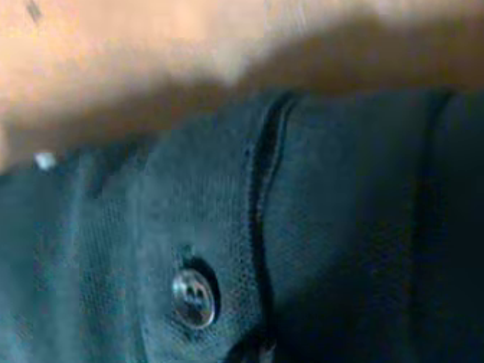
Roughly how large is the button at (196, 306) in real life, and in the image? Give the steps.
True size ≈ 1.3 cm
Opposite edges: (189, 267), (200, 328)
Size in the image = √((200 − 189)² + (328 − 267)²) = 62 px
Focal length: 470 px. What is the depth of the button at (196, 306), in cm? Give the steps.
Distance from the camera = focal length × true size ÷ size in the image = 470 × 1.3 ÷ 62 = 9.9 cm
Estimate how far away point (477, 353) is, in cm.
8.6
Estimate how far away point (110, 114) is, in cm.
14.5
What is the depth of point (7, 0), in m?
0.149
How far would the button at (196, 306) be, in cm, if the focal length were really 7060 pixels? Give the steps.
Distance from the camera = focal length × true size ÷ size in the image = 7060 × 1.3 ÷ 62 = 148.0 cm
